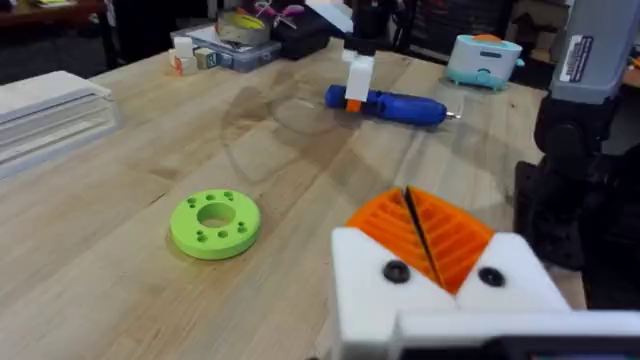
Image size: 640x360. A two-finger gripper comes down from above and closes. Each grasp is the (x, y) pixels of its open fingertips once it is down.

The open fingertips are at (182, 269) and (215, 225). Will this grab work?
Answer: Yes

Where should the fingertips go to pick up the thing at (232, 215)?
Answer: [[195, 278], [223, 221]]

